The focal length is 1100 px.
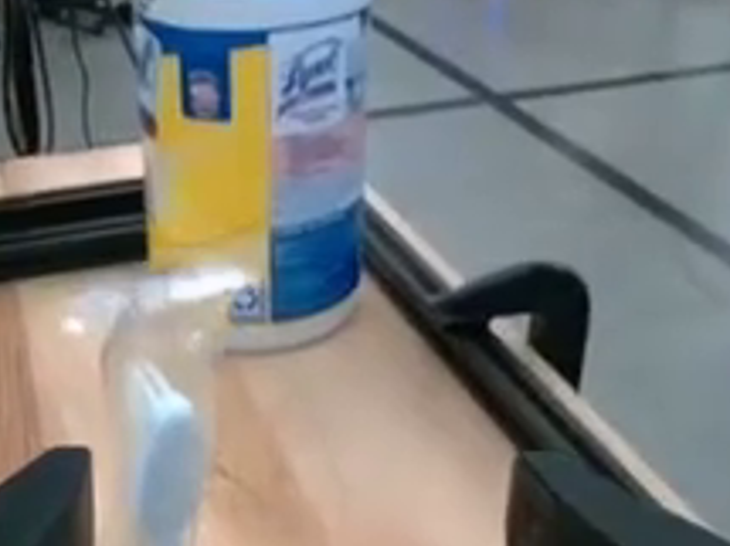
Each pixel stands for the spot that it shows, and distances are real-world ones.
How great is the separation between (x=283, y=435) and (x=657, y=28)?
149.52 inches

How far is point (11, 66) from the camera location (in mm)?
1424

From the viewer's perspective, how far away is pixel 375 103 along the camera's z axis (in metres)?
3.359

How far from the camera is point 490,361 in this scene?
0.521 m

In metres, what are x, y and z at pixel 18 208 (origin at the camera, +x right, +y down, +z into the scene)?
(-0.207, -0.039, 0.640)

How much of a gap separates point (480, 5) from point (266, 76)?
12.929 feet

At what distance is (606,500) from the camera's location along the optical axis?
0.313 ft

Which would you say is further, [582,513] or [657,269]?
[657,269]

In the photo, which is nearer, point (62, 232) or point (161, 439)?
point (161, 439)

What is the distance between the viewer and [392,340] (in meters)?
0.555

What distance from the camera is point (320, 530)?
16.96 inches

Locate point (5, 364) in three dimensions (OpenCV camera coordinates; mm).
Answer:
(-177, 45, 523)

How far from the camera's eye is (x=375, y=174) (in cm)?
291.6

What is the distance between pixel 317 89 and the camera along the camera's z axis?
486mm

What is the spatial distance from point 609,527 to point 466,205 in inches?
106.87

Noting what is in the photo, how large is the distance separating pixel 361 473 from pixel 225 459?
0.189 feet

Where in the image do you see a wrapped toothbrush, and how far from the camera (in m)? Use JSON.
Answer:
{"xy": [147, 486], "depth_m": 0.186}
